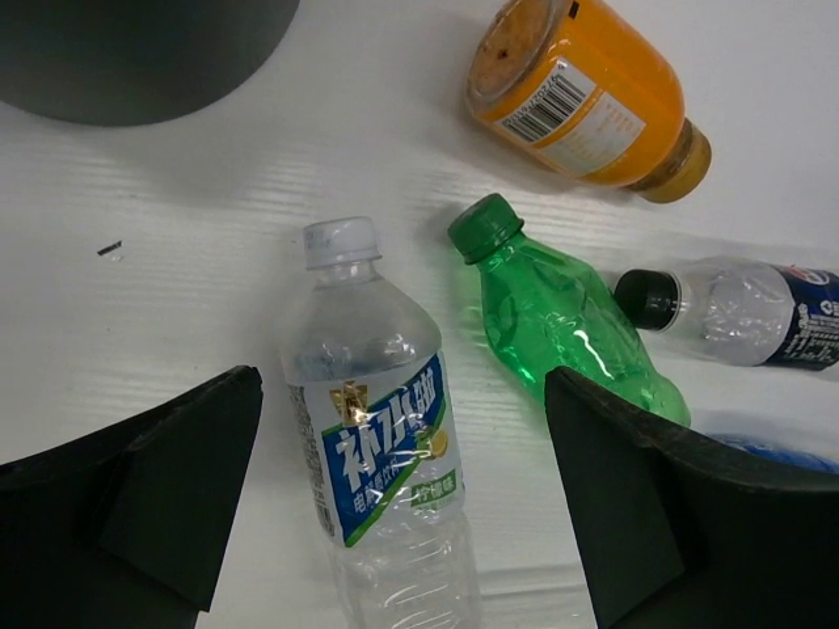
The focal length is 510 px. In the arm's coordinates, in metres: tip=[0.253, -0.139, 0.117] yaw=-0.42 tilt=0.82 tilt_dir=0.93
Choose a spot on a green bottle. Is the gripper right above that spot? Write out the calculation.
Green bottle: at (552, 315)
Spot straight below the gripper: (379, 353)
Offset right in the picture ≈ 0.081 m
Offset up in the picture ≈ 0.011 m
Picture right, in the arm's axes = (cos(yaw), sin(yaw)) = (cos(-0.42), sin(-0.42)) = (0.913, -0.408)
Picture up, in the arm's axes = (-sin(yaw), cos(yaw)) = (0.408, 0.913)
Move = offset right × picture right + offset up × picture up = 0.081 × (0.913, -0.408) + 0.011 × (0.408, 0.913) = (0.078, -0.023) m
Goal = tip + move = (0.253, -0.139) + (0.078, -0.023) = (0.331, -0.162) m
Length of the move = √(0.078² + (-0.023)²) = 0.081 m
Lined up (within 0.02 m)? 0.081 ≥ 0.02, so no
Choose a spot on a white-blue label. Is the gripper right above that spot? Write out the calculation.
White-blue label: at (380, 439)
Spot straight below the gripper: (379, 353)
Offset right in the picture ≈ 0.000 m
Offset up in the picture ≈ -0.033 m
Picture right, in the arm's axes = (cos(yaw), sin(yaw)) = (cos(-0.42), sin(-0.42)) = (0.913, -0.408)
Picture up, in the arm's axes = (-sin(yaw), cos(yaw)) = (0.408, 0.913)
Move = offset right × picture right + offset up × picture up = 0.000 × (0.913, -0.408) + (-0.033) × (0.408, 0.913) = (-0.013, -0.030) m
Goal = tip + move = (0.253, -0.139) + (-0.013, -0.030) = (0.240, -0.169) m
Length of the move = √((-0.013)² + (-0.030)²) = 0.033 m
Lined up (within 0.02 m)? 0.033 ≥ 0.02, so no
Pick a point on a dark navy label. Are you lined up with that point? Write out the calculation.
Dark navy label: at (810, 343)
Spot straight below the gripper: (379, 353)
Offset right in the picture ≈ 0.216 m
Offset up in the picture ≈ -0.005 m
Picture right, in the arm's axes = (cos(yaw), sin(yaw)) = (cos(-0.42), sin(-0.42)) = (0.913, -0.408)
Picture up, in the arm's axes = (-sin(yaw), cos(yaw)) = (0.408, 0.913)
Move = offset right × picture right + offset up × picture up = 0.216 × (0.913, -0.408) + (-0.005) × (0.408, 0.913) = (0.195, -0.093) m
Goal = tip + move = (0.253, -0.139) + (0.195, -0.093) = (0.448, -0.232) m
Length of the move = √(0.195² + (-0.093)²) = 0.216 m
Lined up (within 0.02 m)? 0.216 ≥ 0.02, so no
